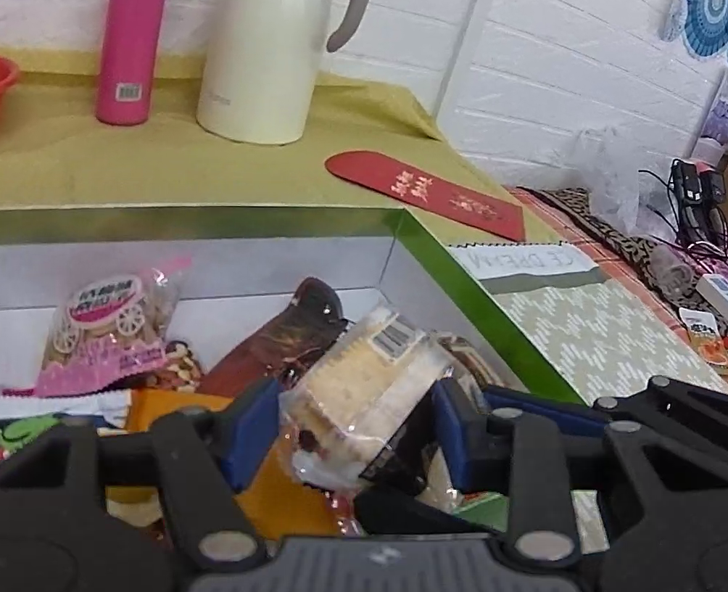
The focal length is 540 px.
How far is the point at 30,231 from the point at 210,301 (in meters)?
0.122

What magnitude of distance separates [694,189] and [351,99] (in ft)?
2.555

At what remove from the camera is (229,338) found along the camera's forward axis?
313mm

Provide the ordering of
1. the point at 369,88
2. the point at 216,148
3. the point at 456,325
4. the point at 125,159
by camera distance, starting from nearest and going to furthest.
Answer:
the point at 456,325 < the point at 125,159 < the point at 216,148 < the point at 369,88

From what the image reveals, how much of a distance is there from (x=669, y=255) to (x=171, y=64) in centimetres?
81.3

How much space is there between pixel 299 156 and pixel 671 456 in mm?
543

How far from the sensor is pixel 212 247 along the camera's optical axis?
12.30 inches

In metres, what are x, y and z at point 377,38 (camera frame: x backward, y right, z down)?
(-0.685, 0.016, -0.352)

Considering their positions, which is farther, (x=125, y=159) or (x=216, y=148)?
(x=216, y=148)

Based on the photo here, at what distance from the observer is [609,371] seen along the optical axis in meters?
0.389

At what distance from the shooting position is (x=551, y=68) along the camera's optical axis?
0.844 m

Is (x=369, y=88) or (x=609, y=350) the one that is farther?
(x=369, y=88)

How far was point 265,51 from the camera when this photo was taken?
521 millimetres

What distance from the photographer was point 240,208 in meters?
0.306

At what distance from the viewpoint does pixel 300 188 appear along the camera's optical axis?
515 mm

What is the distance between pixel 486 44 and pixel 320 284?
610mm

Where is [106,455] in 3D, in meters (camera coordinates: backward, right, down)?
(-0.087, -0.047, 0.029)

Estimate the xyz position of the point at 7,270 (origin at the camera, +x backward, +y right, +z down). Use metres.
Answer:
(-0.257, -0.201, -0.011)

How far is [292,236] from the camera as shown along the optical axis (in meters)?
0.334

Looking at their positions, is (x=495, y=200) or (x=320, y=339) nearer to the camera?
(x=320, y=339)

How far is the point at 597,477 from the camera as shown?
0.304 feet

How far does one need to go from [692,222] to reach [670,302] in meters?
0.386

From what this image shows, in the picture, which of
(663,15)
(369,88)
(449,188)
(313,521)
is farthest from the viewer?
(663,15)
